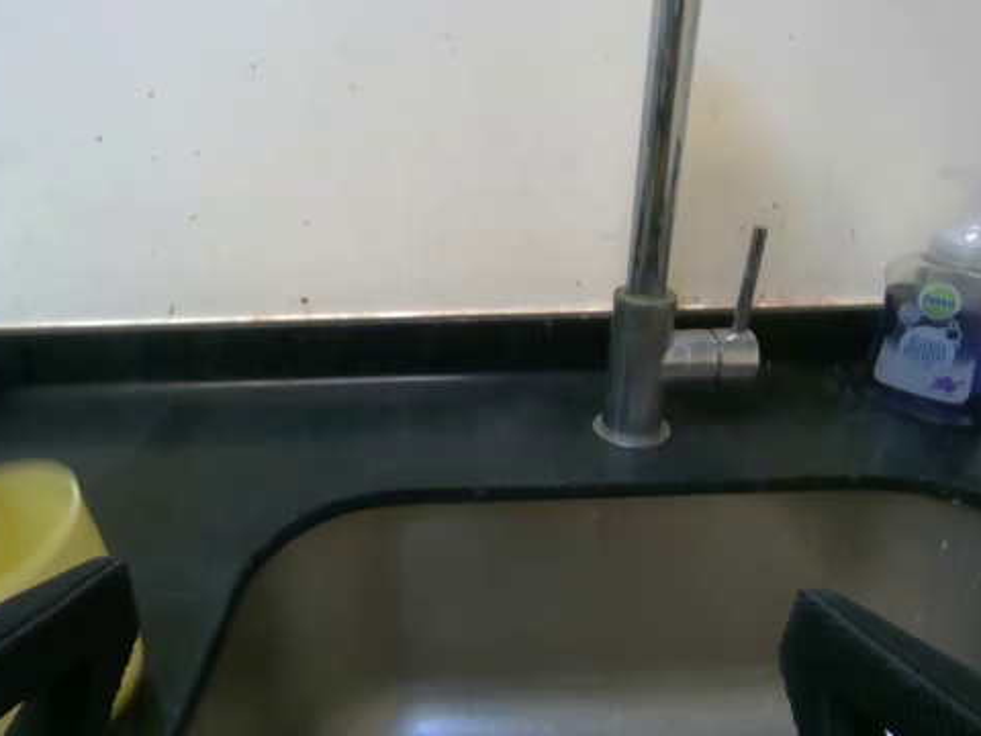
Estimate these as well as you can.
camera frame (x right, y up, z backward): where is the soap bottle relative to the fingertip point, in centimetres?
(26.7, 7.0, -25.8)
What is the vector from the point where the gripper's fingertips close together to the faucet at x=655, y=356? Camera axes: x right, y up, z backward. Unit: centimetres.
(10.2, 3.9, -25.7)
